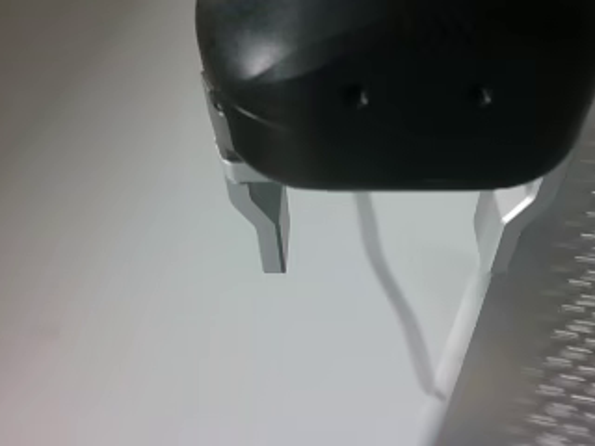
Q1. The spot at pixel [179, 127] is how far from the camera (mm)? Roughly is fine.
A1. 561

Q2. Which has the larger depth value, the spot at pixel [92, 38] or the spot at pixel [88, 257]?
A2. spot at pixel [92, 38]

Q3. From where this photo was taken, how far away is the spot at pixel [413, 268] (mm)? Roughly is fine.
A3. 420

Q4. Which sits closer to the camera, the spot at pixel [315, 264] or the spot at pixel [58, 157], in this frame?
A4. spot at pixel [315, 264]

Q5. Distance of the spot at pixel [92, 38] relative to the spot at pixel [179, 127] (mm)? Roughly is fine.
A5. 203

